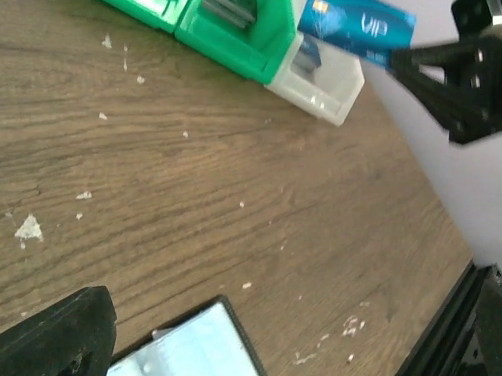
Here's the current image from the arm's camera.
Are the gripper and the green plastic two-compartment bin at 254,51 aligned to within 20 mm? (Y/N)
N.
How should I move — left/right, up/down — so the gripper aims at the blue card at 345,17, in millimeters? Roughly is fine.
Right 37 mm, then up 50 mm.
Which way, and how far, should the hand shift sideways to be centered on the white plastic bin at 325,94, in millimeters? Roughly is fine.
Right 40 mm.
How far should the end effector advance along its axis to be level with the blue card at 345,17, in millimeters? Roughly is fine.
232 mm.
